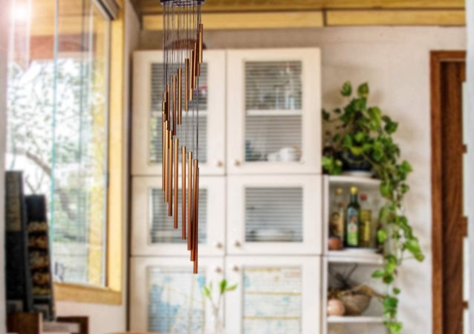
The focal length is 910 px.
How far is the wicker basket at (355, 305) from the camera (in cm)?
456.6
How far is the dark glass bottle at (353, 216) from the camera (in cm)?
459.4
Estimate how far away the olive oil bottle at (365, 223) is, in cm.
464.1
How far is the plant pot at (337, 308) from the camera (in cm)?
448.4
